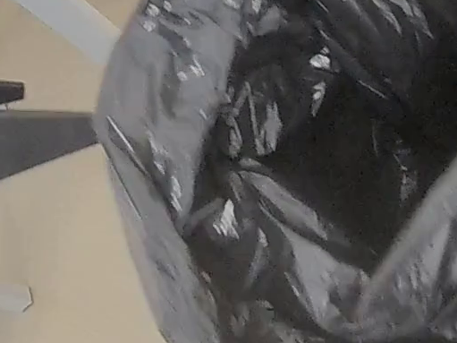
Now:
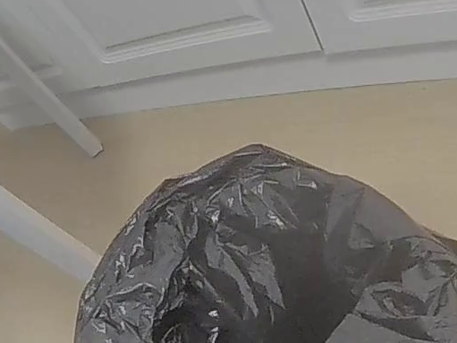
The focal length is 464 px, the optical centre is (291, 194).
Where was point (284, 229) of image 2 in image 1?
out of view
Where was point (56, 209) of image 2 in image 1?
hidden
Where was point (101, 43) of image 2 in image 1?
out of view
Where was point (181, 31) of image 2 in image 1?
out of view
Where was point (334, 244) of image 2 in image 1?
out of view
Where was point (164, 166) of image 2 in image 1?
out of view
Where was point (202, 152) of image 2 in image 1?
out of view
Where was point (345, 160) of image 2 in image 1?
out of view
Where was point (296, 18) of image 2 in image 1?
out of view
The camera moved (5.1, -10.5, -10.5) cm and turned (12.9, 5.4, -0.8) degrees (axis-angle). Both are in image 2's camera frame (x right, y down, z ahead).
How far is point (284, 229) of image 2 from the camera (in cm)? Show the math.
Match in image 1: out of view, so can't triangulate
Depth ~ 31.3 cm
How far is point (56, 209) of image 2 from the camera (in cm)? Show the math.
Match in image 1: hidden, so can't triangulate
Depth ~ 76.6 cm
